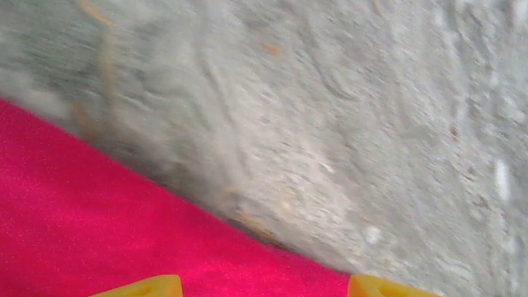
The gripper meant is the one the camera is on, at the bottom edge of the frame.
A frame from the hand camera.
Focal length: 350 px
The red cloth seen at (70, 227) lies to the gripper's left.
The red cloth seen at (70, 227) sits 12.3 centimeters from the camera.
